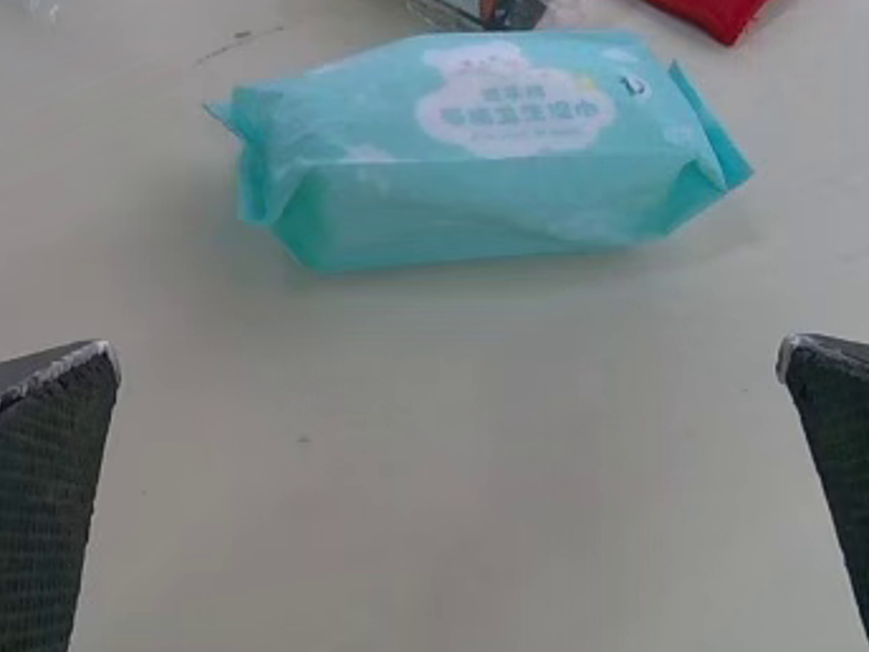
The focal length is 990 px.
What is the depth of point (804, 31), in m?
0.28
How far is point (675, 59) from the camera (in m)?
0.26
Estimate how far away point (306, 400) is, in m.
0.18
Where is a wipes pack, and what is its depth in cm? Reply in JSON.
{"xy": [476, 152], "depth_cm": 19.5}
